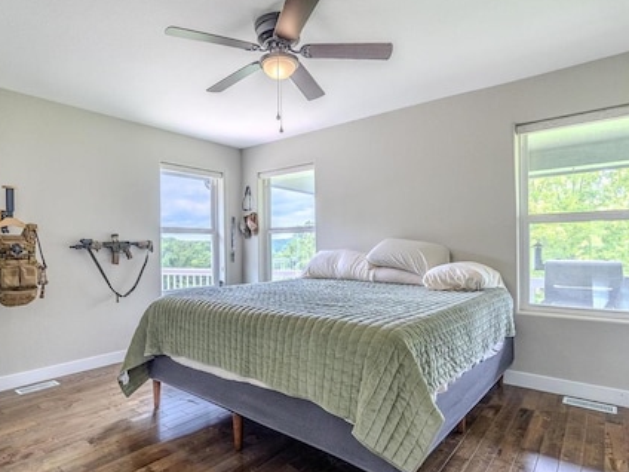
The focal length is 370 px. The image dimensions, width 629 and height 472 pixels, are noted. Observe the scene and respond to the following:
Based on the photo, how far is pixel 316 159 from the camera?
4.27 m

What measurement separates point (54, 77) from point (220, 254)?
2594mm

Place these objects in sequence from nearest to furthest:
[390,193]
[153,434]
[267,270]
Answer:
1. [153,434]
2. [390,193]
3. [267,270]

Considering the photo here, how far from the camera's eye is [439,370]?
1.64 meters

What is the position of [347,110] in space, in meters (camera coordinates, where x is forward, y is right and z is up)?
(3.68, 0.31, 1.23)

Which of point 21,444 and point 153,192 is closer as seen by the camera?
point 21,444

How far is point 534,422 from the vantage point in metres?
2.44

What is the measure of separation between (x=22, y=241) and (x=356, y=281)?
285 cm

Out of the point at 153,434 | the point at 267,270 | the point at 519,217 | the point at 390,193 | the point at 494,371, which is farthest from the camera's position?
the point at 267,270

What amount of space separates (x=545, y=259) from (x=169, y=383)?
9.81 feet

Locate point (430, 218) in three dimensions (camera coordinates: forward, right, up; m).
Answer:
(3.50, 1.06, 0.15)

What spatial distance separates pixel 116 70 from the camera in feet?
8.56

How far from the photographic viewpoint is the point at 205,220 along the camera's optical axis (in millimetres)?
4587

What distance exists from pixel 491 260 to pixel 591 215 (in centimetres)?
73

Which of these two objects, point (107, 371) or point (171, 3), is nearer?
point (171, 3)

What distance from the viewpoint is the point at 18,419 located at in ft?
7.38

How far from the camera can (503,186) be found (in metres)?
3.15

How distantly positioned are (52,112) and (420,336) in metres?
3.54

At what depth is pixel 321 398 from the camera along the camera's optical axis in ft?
5.13

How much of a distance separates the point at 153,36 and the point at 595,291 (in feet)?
11.7

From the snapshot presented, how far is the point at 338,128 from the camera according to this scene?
13.5 ft

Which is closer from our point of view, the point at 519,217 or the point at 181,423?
the point at 181,423

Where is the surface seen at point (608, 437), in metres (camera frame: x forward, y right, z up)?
(2.26, 1.71, -1.18)
